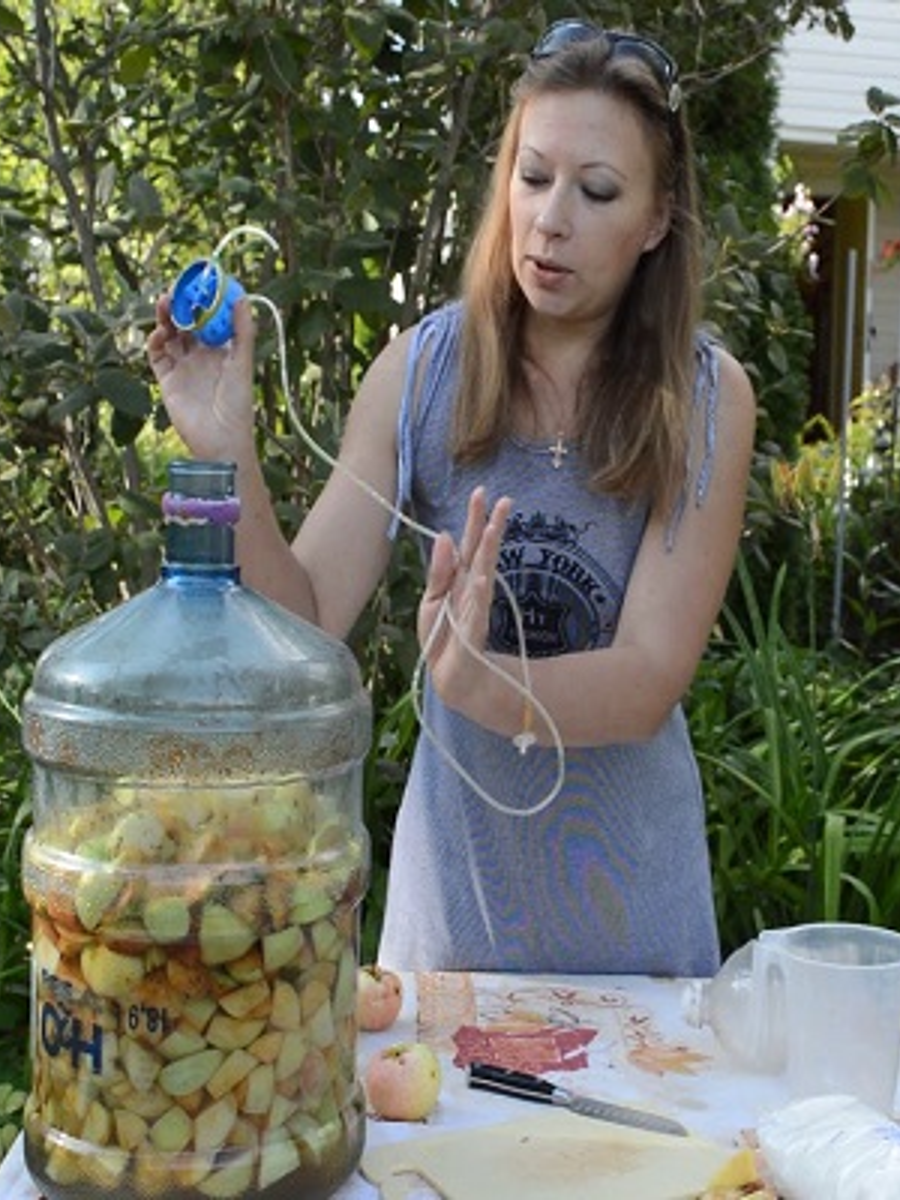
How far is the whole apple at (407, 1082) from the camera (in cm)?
166.8
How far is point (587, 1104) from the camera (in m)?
1.709
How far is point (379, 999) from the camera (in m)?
1.847
